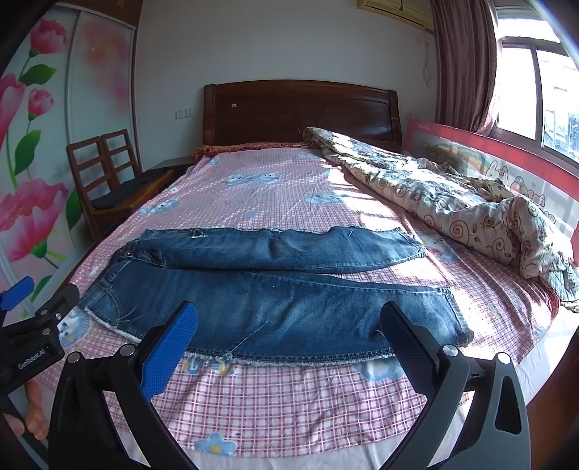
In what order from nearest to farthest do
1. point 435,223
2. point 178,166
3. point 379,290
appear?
point 379,290 → point 435,223 → point 178,166

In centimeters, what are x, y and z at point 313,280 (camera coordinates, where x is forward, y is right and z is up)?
(42.5, 4.6, -7.2)

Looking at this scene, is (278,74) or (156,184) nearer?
(156,184)

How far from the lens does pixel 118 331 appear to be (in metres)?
0.277

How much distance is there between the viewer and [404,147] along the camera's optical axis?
1785 millimetres

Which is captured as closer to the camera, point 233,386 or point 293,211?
point 233,386

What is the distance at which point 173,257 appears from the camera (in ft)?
1.439

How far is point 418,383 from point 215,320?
1.093 ft

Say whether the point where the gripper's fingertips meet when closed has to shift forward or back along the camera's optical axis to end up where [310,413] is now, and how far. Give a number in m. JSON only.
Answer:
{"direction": "forward", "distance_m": 0.086}

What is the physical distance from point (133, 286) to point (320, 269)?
1.296 ft

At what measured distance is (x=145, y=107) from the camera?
154.7 centimetres

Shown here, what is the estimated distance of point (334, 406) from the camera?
221 mm

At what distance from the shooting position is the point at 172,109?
161.6 cm

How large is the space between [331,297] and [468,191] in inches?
36.91

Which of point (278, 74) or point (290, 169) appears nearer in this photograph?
point (290, 169)

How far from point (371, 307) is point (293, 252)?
0.614ft

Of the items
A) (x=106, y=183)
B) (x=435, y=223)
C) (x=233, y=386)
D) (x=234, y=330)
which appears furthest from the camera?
(x=106, y=183)

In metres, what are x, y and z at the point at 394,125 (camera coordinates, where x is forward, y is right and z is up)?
(1.766, 1.005, 1.120)

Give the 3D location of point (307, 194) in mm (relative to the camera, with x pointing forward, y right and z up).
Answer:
(855, 71, 187)

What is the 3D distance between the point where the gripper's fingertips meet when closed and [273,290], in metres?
0.280

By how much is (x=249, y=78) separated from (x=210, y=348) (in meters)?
2.069

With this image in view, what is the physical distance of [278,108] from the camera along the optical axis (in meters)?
1.669

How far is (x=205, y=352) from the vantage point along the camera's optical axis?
281mm

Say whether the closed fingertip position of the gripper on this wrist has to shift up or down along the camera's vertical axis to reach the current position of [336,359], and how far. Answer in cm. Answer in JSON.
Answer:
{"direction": "down", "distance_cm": 12.5}

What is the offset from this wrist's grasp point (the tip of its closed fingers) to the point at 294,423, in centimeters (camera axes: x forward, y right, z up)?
(7.4, 0.5, -18.2)

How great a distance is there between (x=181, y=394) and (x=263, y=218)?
52.1 centimetres

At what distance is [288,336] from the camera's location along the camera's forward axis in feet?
1.039
